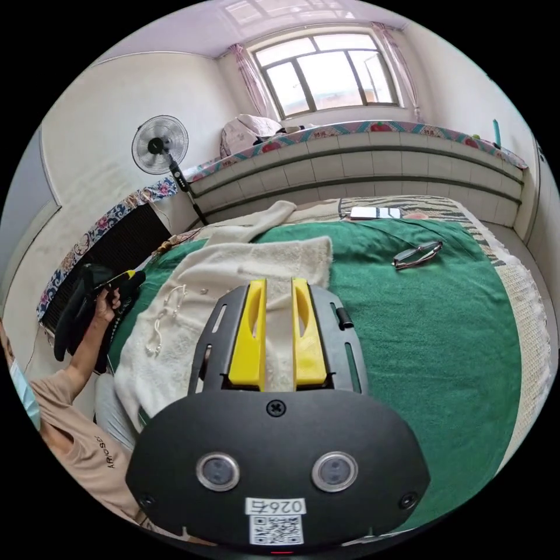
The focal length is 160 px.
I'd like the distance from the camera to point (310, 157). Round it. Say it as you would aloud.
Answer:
Ninety-seven centimetres
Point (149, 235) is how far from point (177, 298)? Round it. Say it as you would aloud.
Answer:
One hundred six centimetres
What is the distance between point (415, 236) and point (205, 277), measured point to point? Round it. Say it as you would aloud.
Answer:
Sixty-three centimetres
